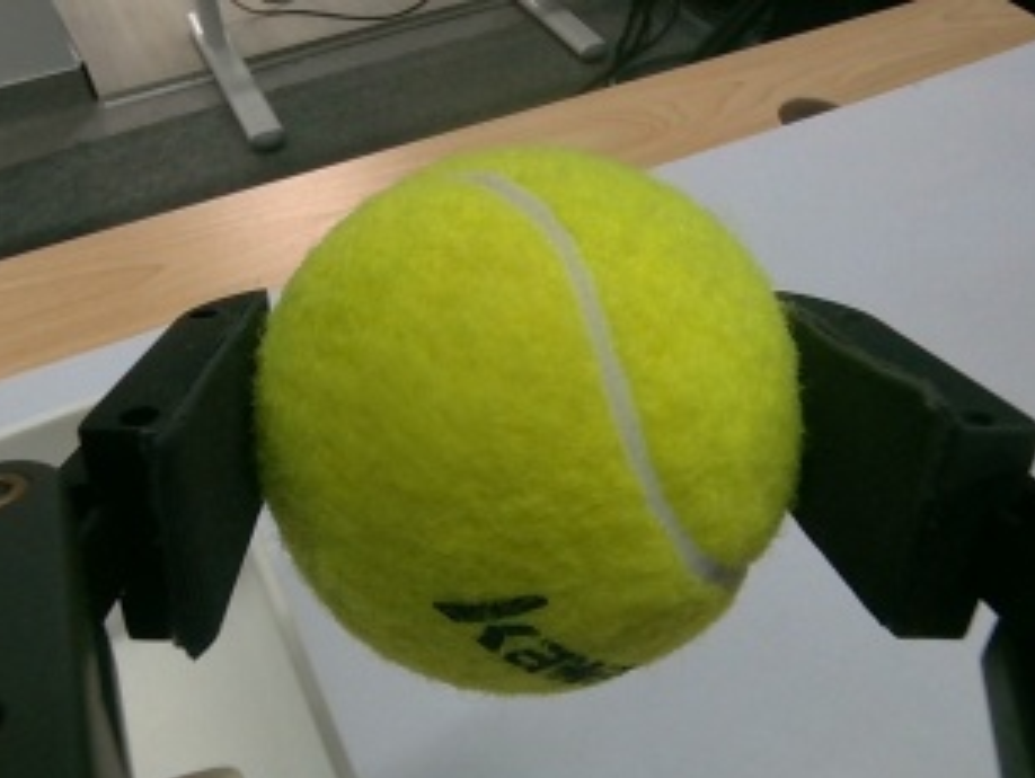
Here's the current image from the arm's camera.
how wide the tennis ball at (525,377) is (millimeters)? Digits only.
55

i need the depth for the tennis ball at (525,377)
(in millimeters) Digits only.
59

